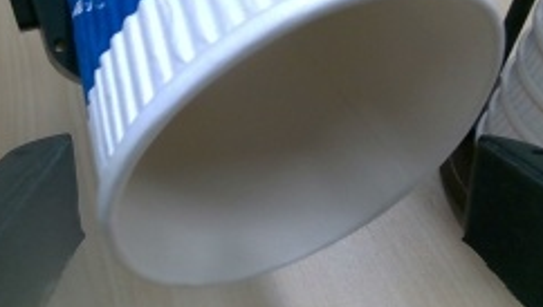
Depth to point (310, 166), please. about 11.9 cm
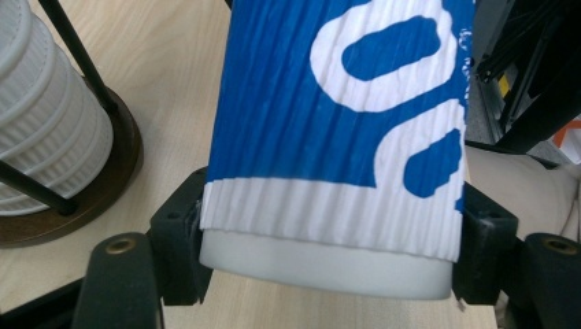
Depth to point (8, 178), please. about 11.3 cm
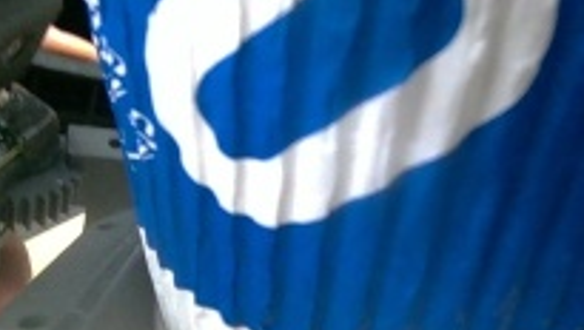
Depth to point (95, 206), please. about 16.0 cm
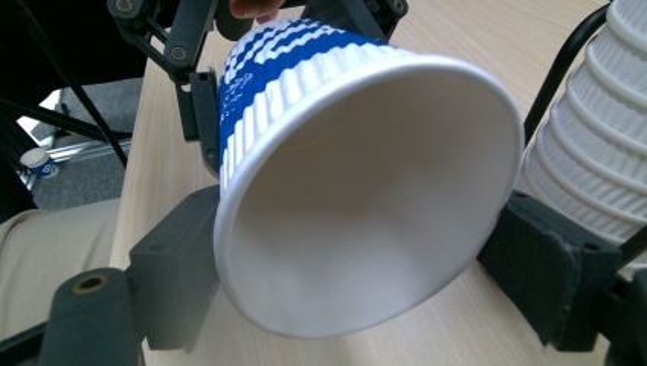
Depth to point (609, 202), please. about 13.3 cm
